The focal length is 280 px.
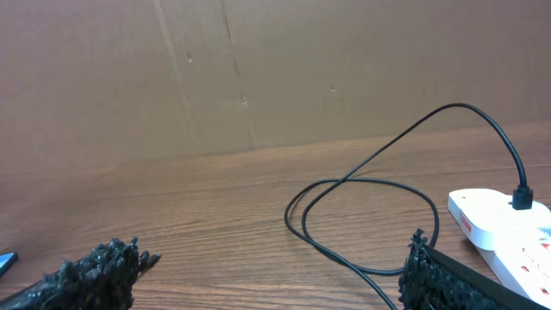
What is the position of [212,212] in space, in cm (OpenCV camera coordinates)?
(-10.0, 9.6, 46.1)

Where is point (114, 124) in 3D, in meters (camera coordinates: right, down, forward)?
(-0.396, -0.074, 0.697)

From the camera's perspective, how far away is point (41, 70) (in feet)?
2.182

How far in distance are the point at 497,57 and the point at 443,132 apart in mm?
161

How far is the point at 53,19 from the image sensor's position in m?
0.611

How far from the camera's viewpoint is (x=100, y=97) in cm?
67.2

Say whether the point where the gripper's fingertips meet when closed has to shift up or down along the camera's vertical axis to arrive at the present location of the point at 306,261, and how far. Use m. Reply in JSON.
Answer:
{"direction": "down", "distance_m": 0.094}

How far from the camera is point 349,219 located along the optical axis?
387 millimetres

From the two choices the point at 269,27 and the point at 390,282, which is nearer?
the point at 390,282

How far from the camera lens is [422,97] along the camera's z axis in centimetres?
56.5

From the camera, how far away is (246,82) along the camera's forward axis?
1.986 ft

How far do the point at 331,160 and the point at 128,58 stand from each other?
0.498 metres

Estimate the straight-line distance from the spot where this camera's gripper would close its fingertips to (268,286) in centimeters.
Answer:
24.3

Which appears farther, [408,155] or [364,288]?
[408,155]

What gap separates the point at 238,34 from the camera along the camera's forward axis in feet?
1.863

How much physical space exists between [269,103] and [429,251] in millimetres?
555

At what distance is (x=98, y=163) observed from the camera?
29.66 inches

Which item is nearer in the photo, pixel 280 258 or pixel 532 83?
pixel 280 258

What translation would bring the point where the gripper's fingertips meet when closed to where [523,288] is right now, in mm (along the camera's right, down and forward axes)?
(212, 78, 139)

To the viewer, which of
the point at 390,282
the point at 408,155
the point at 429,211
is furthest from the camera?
the point at 408,155

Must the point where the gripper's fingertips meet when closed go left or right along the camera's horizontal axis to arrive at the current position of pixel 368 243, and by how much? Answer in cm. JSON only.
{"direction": "right", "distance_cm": 11.7}

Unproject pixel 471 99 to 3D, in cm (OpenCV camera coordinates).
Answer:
(39.6, -10.8, 55.2)

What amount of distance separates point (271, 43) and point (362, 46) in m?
0.178

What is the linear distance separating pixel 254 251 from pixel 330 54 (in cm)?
40.4

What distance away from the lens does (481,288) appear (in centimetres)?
6.3

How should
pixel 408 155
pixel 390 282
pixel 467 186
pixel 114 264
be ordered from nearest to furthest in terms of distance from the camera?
1. pixel 114 264
2. pixel 390 282
3. pixel 467 186
4. pixel 408 155

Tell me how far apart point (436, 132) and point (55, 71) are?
0.879m
